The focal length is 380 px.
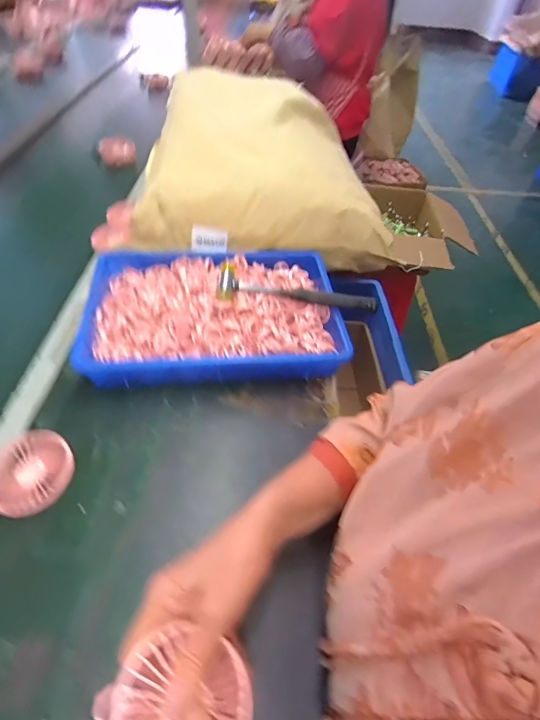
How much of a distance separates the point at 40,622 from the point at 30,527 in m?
0.089

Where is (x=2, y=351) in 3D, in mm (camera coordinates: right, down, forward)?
(-676, -23, 951)

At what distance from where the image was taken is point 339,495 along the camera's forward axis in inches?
13.53

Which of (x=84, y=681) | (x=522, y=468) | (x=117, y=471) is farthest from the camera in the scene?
(x=117, y=471)

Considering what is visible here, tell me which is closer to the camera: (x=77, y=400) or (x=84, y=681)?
(x=84, y=681)

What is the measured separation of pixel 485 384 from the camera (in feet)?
0.777

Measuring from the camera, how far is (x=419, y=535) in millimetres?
235

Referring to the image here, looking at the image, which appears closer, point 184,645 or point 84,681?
point 184,645

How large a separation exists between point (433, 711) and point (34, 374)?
1.798ft

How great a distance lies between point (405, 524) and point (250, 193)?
0.541 metres

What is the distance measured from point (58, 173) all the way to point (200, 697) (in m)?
1.799

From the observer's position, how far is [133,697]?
23.2 cm

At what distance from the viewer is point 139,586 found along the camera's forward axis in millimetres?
363

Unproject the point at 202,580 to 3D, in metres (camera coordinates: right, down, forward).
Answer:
(-0.048, 0.156, 0.266)

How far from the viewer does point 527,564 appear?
0.173 metres

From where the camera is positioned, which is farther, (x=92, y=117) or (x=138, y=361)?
(x=92, y=117)

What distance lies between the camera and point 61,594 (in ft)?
1.171

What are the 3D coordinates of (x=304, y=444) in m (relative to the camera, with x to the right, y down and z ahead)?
(0.045, 0.110, 0.491)

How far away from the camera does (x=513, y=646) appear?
159 millimetres

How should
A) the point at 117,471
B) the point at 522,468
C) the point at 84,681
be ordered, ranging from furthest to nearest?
the point at 117,471 → the point at 84,681 → the point at 522,468

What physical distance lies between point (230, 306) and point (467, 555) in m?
0.409

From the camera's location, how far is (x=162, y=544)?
393 mm

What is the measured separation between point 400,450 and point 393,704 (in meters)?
0.145
